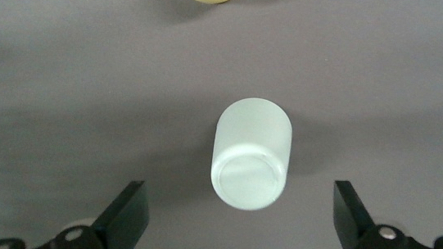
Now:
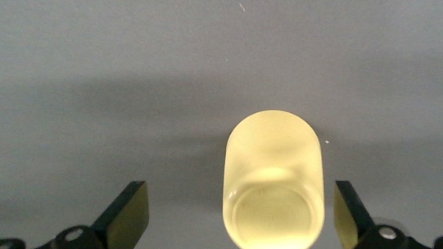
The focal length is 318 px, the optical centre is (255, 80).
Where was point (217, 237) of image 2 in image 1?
[173, 52]
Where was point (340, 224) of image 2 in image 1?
on the gripper
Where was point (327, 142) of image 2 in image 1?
out of view
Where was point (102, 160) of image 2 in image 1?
out of view
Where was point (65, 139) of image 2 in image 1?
out of view
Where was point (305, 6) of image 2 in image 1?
out of view
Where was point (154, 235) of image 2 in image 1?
[116, 58]
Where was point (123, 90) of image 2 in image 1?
out of view
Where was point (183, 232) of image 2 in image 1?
[142, 51]
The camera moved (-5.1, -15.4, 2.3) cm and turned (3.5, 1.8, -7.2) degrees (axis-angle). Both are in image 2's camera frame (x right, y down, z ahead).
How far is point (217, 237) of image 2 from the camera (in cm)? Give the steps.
Match in image 1: (173, 52)
Lens distortion: small
Without the rotation = (173, 52) rotated by (-3.5, -1.8, 7.2) degrees = (166, 61)
Shift in y = 61 - 237 = -176 px
Pixels from centre = 61 - 80 = -19 px
Depth = (focal length · move down - pixels from centre · move ahead) / shift = (318 · (-15.4) - (-19) · 2.3) / (-176) = (-4897.2 - (-43.7)) / (-176) = -4853.5 / (-176) = 27.6 cm
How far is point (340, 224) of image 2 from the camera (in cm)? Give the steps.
Match in image 1: it moves with the camera, so can't triangulate
Depth ≈ 13.8 cm
